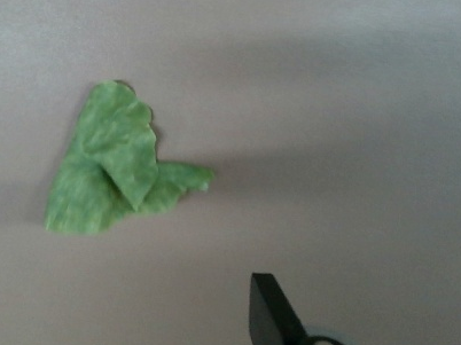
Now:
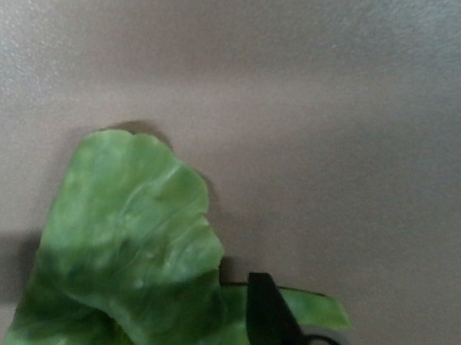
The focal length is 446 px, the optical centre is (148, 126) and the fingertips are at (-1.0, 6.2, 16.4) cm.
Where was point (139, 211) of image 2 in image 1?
[118, 120]
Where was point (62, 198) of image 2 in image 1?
[84, 112]
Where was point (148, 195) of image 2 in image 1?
[123, 113]
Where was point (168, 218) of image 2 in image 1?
[131, 123]
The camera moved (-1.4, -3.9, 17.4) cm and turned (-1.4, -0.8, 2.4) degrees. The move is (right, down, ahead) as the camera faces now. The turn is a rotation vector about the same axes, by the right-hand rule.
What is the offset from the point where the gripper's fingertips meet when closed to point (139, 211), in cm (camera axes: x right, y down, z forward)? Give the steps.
Same point in image 1: (118, 120)
Lens distortion: small
Without the rotation = (118, 120) rotated by (1.4, 0.8, -2.4) degrees = (124, 110)
Parallax in y = 110 - 211 = -101 px
Pixels from centre = 110 - 126 = -16 px
Depth = (focal length × move down - pixels from centre × move ahead) / parallax = (446 × (-3.9) - (-16) × 17.4) / (-101) = (-1739.4 - (-278.4)) / (-101) = -1461 / (-101) = 14.5 cm
Right of the camera = (x - centre x) × depth / focal length = (139 - 148) × 14.5 / 446 = -0.3 cm
Down from the camera = (y - centre y) × depth / focal length = (211 - 126) × 14.5 / 446 = 2.8 cm
Offset = (right, down, depth) - fingertips = (-0.3, 2.8, 14.5) - (-1.0, 6.2, 16.4) = (0.7, -3.4, -1.9) cm
Is that point where the fingertips would close? no
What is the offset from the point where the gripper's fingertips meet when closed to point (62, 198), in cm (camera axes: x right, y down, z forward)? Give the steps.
Same point in image 1: (84, 112)
Lens distortion: small
Without the rotation = (84, 112) rotated by (1.4, 0.8, -2.4) degrees = (90, 104)
Parallax in y = 104 - 198 = -94 px
Pixels from centre = 104 - 126 = -22 px
Depth = (focal length × move down - pixels from centre × move ahead) / parallax = (446 × (-3.9) - (-22) × 17.4) / (-94) = (-1739.4 - (-382.8)) / (-94) = -1356.6 / (-94) = 14.4 cm
Right of the camera = (x - centre x) × depth / focal length = (62 - 148) × 14.4 / 446 = -2.8 cm
Down from the camera = (y - centre y) × depth / focal length = (198 - 126) × 14.4 / 446 = 2.3 cm
Offset = (right, down, depth) - fingertips = (-2.8, 2.3, 14.4) - (-1.0, 6.2, 16.4) = (-1.8, -3.9, -2.0) cm
Is that point where the fingertips would close? no
